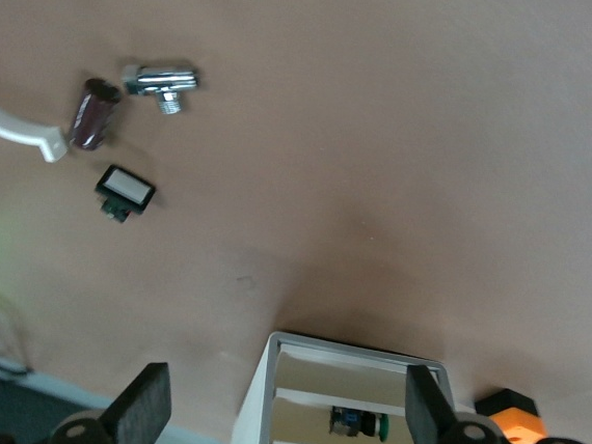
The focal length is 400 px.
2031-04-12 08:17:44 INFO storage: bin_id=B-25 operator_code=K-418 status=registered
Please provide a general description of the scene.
Several small objects, including a shiny metal fitting, a dark brown cylinder and a white curved piece, lie on a plain brownish surface. A grey-rimmed, box-like object with a pale interior stands near the bottom, with a small dark item inside it. Two dark gripper fingers are visible along the lower edge, and an orange and black object is at the lower right.
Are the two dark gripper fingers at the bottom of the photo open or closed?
Open, spread apart
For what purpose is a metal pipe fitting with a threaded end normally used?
It is normally used to connect pipes or hoses in a plumbing system.
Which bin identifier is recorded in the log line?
B-25
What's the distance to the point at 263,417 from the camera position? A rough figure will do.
The point at 263,417 is at a depth of 19 inches.
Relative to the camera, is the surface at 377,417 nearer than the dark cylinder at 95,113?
no
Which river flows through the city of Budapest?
The Danube
